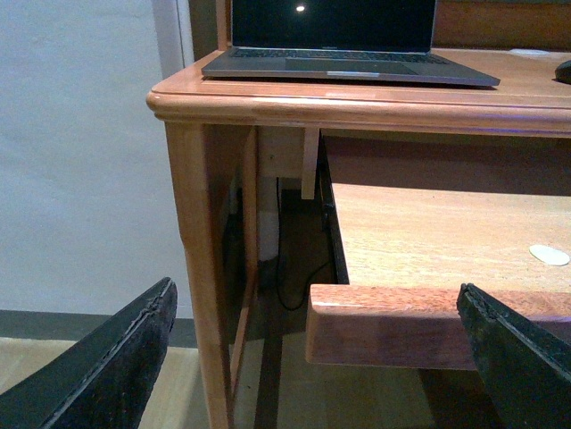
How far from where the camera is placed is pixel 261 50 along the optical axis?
494mm

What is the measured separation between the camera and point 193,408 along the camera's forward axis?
79.4 centimetres

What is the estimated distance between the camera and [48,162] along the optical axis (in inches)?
25.79

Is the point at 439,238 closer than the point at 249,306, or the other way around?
the point at 439,238

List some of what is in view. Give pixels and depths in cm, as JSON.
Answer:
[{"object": "white wall", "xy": [80, 152], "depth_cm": 64.5}, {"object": "desk leg", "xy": [202, 268], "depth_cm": 42.0}, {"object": "pull-out shelf", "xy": [427, 258], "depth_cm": 24.4}]

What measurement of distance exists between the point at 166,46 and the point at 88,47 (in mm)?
121

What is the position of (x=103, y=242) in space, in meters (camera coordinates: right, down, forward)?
(-0.384, 0.049, 0.748)

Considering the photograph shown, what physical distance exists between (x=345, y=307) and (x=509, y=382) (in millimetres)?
101

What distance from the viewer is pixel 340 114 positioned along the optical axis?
29.8 centimetres

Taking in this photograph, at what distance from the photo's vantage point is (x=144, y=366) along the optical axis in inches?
3.24

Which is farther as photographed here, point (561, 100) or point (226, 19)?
point (226, 19)

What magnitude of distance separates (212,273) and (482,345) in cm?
36.4

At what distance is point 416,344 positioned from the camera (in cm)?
18.7

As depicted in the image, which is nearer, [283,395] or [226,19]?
[226,19]

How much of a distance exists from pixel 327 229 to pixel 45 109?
1.904 ft

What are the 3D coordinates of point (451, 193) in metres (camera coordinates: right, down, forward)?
(0.154, -0.024, 0.330)

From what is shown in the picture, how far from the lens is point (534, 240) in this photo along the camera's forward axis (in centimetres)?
26.8

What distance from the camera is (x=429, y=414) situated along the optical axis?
82.2cm
